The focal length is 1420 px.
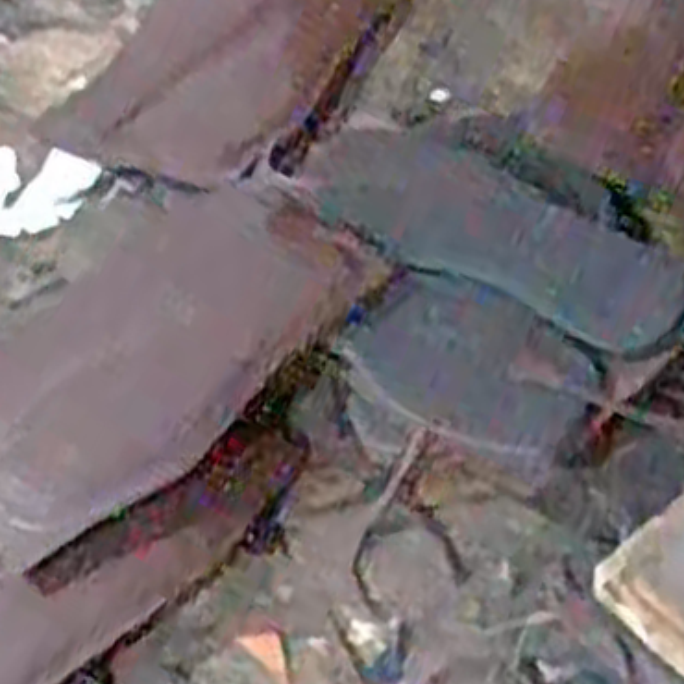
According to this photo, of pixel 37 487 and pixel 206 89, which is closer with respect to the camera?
pixel 37 487

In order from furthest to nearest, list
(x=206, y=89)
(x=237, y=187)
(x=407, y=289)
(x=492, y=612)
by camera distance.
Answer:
(x=206, y=89) > (x=237, y=187) > (x=407, y=289) > (x=492, y=612)

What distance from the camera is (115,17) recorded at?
1.020 m

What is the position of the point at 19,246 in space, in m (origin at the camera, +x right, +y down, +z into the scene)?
(-0.203, -0.060, 0.886)

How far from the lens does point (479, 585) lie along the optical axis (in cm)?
71.4

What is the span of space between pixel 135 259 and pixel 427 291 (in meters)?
0.189

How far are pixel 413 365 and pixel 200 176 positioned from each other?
21.7 centimetres

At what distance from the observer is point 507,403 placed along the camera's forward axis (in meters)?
0.735

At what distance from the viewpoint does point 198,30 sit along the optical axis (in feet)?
3.247

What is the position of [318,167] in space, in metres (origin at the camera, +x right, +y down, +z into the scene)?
(-0.014, -0.109, 0.877)

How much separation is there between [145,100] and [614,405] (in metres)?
0.416

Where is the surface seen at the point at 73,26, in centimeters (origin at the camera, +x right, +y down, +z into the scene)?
(-19.8, -23.1, 102.1)

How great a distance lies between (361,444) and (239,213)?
7.07 inches

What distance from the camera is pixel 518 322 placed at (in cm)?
75.2

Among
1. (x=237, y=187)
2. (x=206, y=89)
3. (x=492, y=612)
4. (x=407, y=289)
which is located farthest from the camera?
(x=206, y=89)

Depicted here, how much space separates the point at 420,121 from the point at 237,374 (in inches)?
8.16

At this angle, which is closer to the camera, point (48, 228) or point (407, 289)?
point (407, 289)

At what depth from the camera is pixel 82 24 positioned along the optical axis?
102.2 centimetres

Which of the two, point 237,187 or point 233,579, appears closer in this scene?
point 233,579

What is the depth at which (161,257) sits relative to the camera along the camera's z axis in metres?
0.850

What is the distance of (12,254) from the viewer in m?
0.885

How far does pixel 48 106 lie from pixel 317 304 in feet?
0.997

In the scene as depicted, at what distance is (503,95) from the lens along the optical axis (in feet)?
3.317
